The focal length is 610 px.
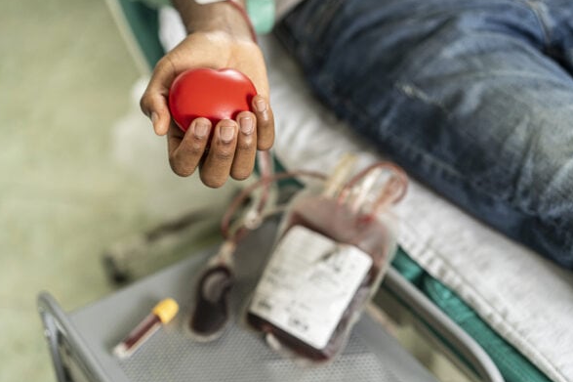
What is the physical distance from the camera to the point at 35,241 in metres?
1.38

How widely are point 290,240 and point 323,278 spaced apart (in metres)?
0.07

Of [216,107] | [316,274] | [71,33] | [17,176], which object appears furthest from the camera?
[71,33]

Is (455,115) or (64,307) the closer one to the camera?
(455,115)

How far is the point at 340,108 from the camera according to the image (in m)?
0.87

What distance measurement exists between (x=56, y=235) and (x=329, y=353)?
2.92 ft

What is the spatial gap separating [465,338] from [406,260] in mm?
139

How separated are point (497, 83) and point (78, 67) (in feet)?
4.62

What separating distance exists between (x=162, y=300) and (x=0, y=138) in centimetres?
107

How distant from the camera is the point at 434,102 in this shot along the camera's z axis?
78 cm

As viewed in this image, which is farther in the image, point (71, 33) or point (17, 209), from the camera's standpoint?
point (71, 33)

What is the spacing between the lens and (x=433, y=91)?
0.79 metres

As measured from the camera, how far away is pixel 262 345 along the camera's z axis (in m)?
0.76

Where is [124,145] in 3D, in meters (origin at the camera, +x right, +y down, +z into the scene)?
(-0.35, -0.10, 1.32)

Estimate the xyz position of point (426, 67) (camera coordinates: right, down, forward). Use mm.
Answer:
(184, -162, 803)

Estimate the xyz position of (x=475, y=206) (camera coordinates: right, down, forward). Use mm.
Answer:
(241, 20, 775)

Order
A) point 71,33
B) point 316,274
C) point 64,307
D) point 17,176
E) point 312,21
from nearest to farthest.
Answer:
1. point 316,274
2. point 312,21
3. point 64,307
4. point 17,176
5. point 71,33

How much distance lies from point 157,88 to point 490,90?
1.42 ft

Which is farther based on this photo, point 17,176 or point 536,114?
point 17,176

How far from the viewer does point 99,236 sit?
54.8 inches

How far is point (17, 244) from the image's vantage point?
1.38 meters

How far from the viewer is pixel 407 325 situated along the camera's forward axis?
810mm

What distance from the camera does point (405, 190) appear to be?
807 millimetres
